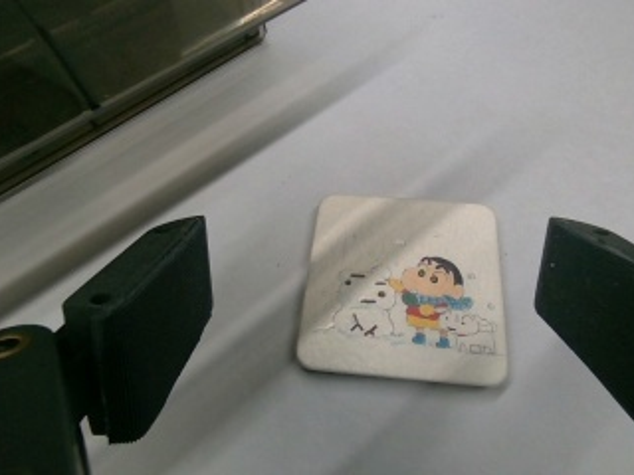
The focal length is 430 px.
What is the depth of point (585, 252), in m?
0.080
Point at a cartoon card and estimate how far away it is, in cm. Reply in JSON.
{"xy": [403, 305], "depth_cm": 12.9}
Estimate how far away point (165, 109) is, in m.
0.171
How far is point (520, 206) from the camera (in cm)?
14.7
